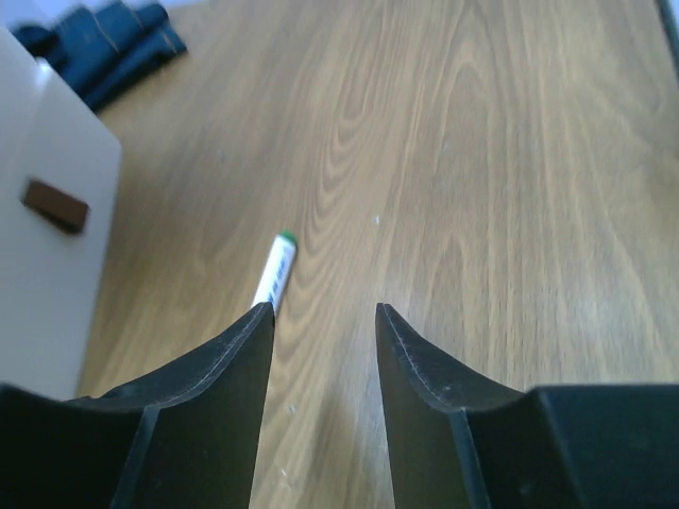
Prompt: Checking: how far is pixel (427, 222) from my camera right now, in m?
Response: 0.221

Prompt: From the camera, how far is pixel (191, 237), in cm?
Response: 26.7

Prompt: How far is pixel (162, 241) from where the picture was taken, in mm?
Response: 273

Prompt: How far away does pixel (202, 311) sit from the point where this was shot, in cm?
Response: 23.1

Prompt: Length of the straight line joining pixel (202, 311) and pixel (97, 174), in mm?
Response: 153

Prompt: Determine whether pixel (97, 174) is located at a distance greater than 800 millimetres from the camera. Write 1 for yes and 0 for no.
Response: 0

